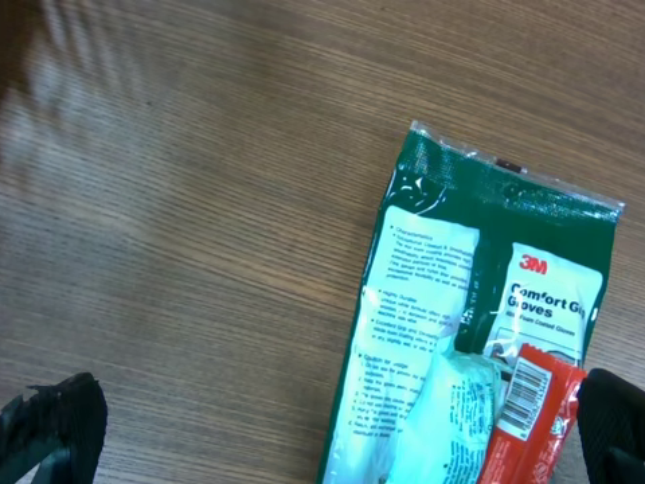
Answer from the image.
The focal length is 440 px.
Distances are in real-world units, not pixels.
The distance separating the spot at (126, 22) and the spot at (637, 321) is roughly 334 millimeters.
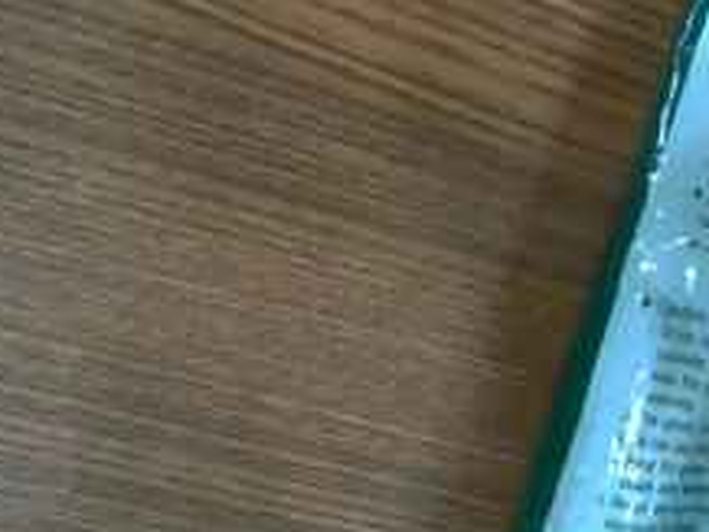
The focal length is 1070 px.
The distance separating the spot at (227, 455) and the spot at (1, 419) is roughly 36 millimeters.
